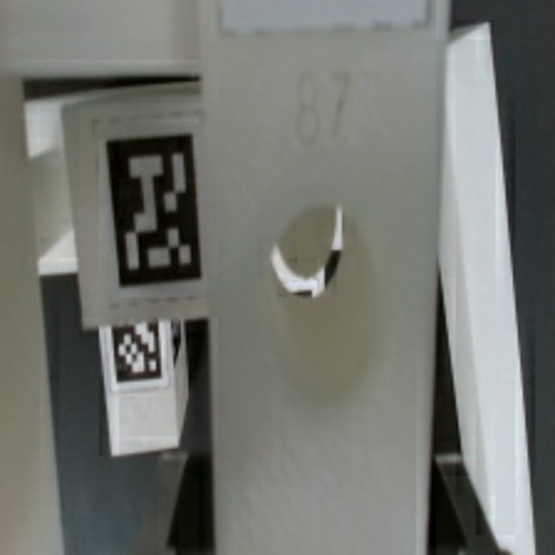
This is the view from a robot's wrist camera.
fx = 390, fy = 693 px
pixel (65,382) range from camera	20.6 cm
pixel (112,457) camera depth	21.4 cm
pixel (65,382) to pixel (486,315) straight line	20.9 cm
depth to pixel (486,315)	17.6 cm
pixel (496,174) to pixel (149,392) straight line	15.8 cm
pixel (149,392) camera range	17.4 cm
